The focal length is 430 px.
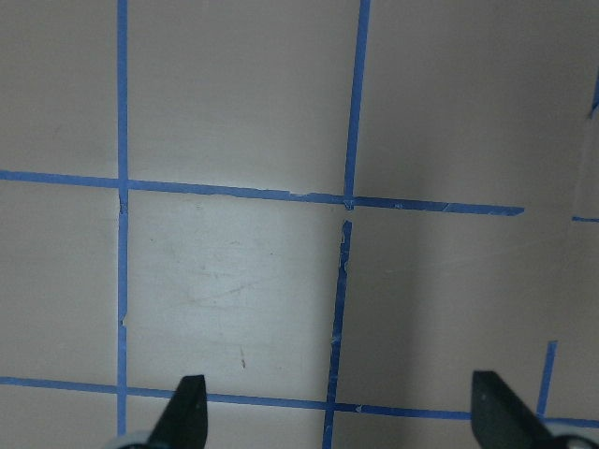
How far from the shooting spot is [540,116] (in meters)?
0.445

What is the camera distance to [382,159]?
45.4 centimetres

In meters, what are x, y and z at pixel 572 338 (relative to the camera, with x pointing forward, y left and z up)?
(0.484, -0.302, -0.125)

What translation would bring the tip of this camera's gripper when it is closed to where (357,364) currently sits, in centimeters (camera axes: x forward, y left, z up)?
(33.2, -5.0, -9.9)

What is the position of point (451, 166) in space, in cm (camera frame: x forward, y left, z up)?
(45.4, -15.6, 6.2)

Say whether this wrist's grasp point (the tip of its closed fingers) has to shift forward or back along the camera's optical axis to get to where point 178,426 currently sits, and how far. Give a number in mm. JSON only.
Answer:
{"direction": "back", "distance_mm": 45}

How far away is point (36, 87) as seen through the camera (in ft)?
1.465

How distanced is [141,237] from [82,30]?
0.218 m

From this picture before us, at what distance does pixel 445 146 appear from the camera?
45.1 cm

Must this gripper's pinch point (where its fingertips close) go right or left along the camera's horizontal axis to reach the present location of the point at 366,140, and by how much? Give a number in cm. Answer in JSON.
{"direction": "right", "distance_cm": 5.4}

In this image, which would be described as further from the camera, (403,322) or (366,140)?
(403,322)

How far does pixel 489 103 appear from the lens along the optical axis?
44.3cm

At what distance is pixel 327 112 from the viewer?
17.59 inches

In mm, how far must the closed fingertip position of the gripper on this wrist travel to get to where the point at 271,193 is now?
318

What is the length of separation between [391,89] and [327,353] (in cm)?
29.4

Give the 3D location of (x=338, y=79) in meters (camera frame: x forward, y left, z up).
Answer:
(0.441, -0.037, 0.149)

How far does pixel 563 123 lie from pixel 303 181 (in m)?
0.274

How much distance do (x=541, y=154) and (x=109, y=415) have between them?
22.11 inches

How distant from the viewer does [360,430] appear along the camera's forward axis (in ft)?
1.659

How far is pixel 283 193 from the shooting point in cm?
46.1

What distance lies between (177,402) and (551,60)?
0.475 meters

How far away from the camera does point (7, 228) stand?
47.2 cm

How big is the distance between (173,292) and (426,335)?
0.286 m

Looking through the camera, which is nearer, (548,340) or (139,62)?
(139,62)
